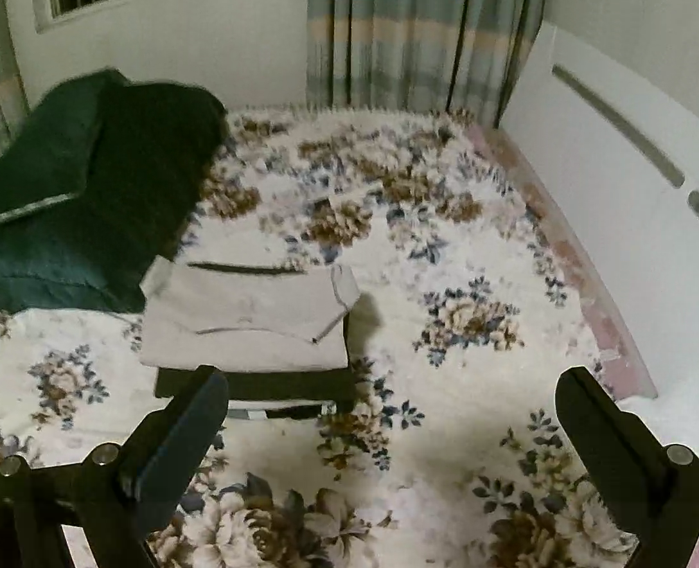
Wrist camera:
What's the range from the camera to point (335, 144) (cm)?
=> 114.1 centimetres
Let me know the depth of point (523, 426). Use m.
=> 0.600 metres
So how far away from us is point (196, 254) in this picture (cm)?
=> 85.5 centimetres
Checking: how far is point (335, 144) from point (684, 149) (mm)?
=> 952 millimetres
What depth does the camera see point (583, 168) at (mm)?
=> 925 millimetres
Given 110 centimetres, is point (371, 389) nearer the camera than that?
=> yes
